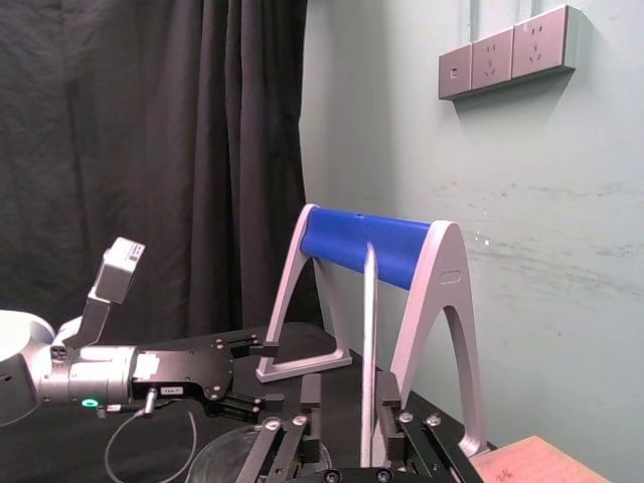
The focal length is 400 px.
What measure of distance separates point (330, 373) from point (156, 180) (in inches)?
32.56

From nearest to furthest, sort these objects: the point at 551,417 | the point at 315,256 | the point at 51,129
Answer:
the point at 315,256 → the point at 551,417 → the point at 51,129

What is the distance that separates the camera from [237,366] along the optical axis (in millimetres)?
675

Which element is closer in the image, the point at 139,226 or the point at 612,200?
the point at 612,200

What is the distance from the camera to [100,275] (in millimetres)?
319

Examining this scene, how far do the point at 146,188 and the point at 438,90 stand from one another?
854 millimetres

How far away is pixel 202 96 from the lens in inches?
41.32

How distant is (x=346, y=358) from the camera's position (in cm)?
68.1

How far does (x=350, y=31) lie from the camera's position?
1144 millimetres

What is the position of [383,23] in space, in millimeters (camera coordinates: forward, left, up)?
(1011, -149, 577)

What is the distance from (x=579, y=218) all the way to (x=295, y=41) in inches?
34.10

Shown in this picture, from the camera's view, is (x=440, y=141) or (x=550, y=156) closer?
(x=550, y=156)

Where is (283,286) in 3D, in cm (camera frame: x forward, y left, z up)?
(61.0, 6.6, -5.9)

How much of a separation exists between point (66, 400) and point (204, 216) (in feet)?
2.455

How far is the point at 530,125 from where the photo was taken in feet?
2.230

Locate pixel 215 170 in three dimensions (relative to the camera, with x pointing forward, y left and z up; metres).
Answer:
(1.068, 0.297, 0.209)

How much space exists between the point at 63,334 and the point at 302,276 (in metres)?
0.900

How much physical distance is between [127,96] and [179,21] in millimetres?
257

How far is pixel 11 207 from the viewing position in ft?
3.692

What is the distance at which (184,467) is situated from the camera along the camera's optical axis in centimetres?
42.7

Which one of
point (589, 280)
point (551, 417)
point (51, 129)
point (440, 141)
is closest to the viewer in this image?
point (589, 280)

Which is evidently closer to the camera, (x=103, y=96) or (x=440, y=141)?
(x=440, y=141)

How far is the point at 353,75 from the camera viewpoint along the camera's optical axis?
115.0 cm
